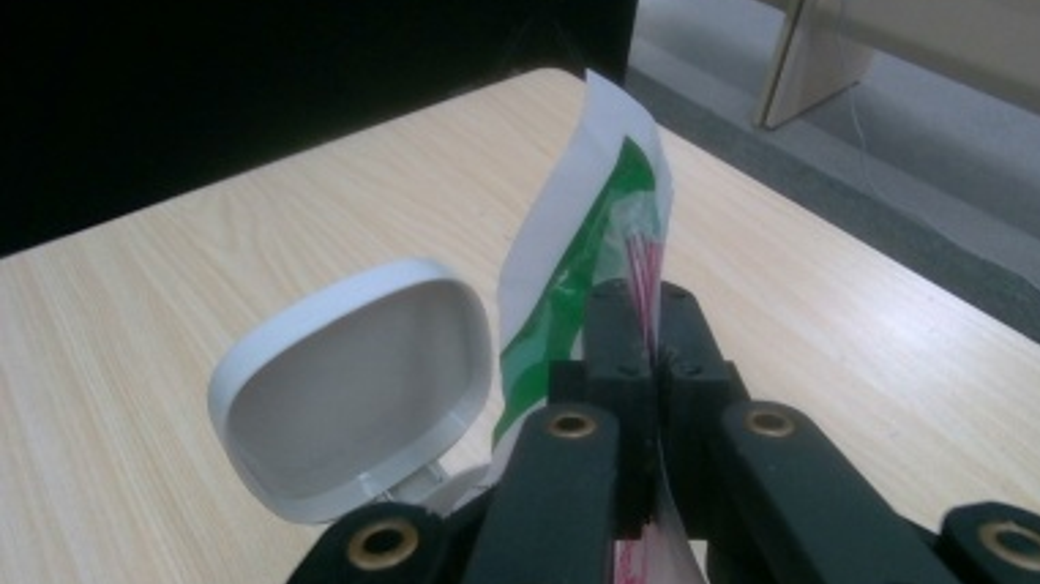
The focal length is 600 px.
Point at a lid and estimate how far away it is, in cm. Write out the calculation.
Position in the image: (356, 386)
Endpoints: (232, 463), (484, 311)
Apparent size = √((484 − 232)² + (463 − 311)²) = 294 px
Real size ≈ 7.5 cm
Depth = focal length × real size / apparent size = 600 × 7.5 / 294 = 15.3 cm
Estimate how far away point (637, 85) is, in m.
2.008
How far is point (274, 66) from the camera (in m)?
0.793
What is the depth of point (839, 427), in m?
0.336
